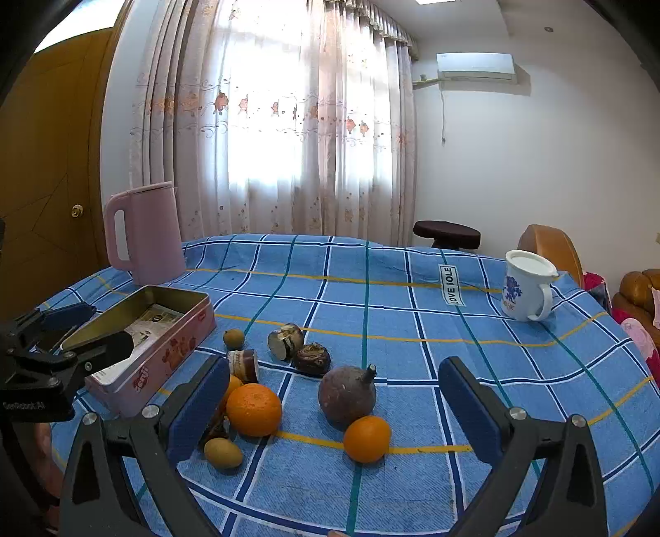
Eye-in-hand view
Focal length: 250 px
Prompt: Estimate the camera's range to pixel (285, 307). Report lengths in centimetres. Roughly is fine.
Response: 38 cm

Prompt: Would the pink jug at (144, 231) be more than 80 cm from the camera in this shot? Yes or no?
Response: no

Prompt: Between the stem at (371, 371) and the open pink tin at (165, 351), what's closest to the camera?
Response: the stem

